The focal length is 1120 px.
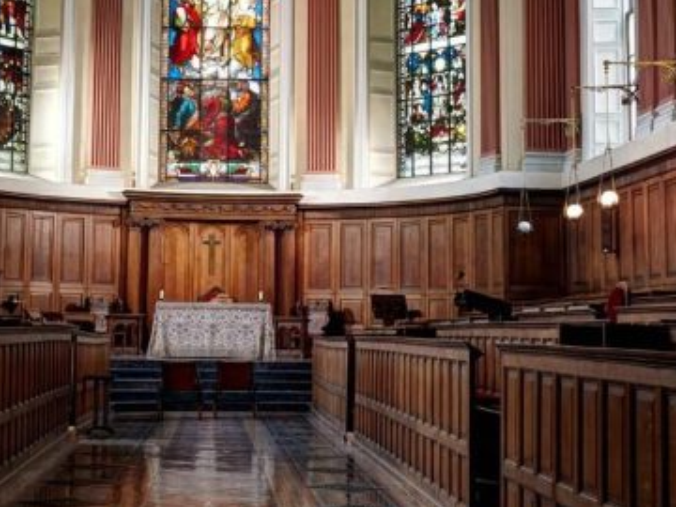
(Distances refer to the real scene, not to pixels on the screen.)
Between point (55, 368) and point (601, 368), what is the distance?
8.51m

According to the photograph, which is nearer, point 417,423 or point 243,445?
point 417,423

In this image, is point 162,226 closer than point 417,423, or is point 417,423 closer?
point 417,423

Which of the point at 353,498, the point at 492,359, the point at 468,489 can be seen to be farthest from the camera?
the point at 492,359

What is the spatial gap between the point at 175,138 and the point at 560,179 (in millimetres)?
8652

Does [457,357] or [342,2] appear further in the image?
[342,2]

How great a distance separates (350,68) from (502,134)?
4.26m

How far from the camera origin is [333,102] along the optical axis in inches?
950

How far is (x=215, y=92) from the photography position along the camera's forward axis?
25.1 metres

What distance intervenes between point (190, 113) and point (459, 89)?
19.4ft

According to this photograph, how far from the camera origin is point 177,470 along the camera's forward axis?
419 inches

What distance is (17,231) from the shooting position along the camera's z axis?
2198cm

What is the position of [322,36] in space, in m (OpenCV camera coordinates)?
(-0.35, -4.68, 24.18)

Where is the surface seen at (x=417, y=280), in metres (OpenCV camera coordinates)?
(1.58, 0.54, 22.78)

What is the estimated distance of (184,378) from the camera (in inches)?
648

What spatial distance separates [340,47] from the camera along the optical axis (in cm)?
2428

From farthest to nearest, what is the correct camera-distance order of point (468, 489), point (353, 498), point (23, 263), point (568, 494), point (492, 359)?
point (23, 263)
point (492, 359)
point (353, 498)
point (468, 489)
point (568, 494)

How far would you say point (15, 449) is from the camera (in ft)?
31.9

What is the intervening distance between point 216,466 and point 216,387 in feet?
19.7

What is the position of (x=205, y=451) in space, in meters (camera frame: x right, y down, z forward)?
(-1.47, 2.20, 12.37)

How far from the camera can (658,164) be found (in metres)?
17.1

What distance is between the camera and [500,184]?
21101mm

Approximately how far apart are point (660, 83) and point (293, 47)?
9523mm
